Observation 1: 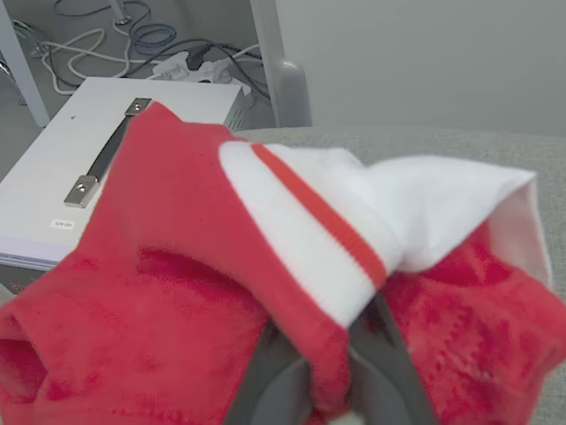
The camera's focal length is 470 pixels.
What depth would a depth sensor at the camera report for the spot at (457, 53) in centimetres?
49.1cm

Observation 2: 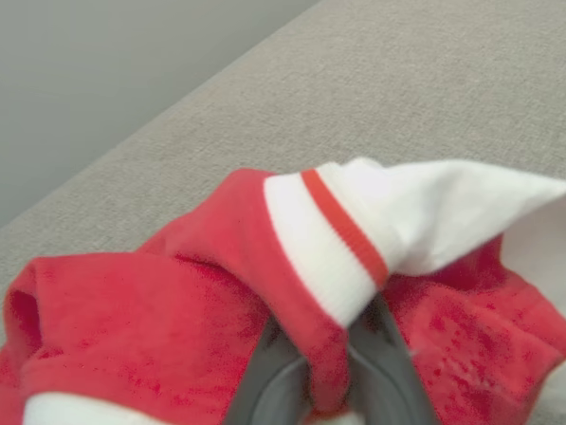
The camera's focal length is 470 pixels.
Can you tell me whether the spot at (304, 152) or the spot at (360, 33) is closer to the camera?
the spot at (304, 152)

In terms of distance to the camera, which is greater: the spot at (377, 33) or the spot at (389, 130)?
the spot at (377, 33)

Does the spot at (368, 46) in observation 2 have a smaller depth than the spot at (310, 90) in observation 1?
yes

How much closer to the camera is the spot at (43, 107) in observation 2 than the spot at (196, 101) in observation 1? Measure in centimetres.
18.3cm

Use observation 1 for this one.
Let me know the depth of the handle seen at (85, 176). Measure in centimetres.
61.5cm

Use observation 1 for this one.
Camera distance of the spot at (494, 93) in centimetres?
50.8cm

